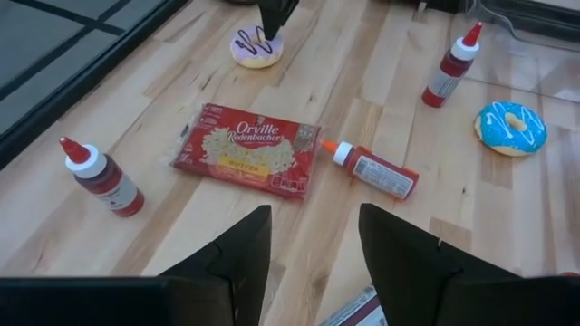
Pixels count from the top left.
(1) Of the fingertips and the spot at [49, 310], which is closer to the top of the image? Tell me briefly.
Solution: The fingertips are nearer the top of the image than the spot at [49, 310].
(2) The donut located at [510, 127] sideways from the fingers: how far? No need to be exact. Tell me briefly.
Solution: Looks like 27 centimetres to the right.
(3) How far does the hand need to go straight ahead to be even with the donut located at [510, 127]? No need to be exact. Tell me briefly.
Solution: 28 centimetres.
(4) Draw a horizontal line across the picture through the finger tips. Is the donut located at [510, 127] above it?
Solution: Yes.
